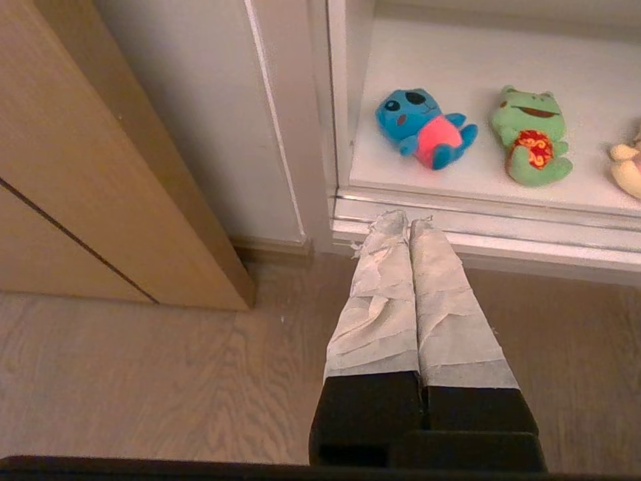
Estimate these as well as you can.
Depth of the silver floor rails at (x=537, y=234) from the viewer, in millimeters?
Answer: Its depth is about 730 mm.
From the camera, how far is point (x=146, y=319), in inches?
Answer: Estimated at 30.9 in.
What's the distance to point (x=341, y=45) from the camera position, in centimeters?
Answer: Roughly 52.3 cm.
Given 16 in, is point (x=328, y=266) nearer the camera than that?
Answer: no
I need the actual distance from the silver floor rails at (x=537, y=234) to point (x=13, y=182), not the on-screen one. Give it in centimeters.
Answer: Roughly 73.0 cm.
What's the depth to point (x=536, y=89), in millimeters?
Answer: The depth is 860 mm.
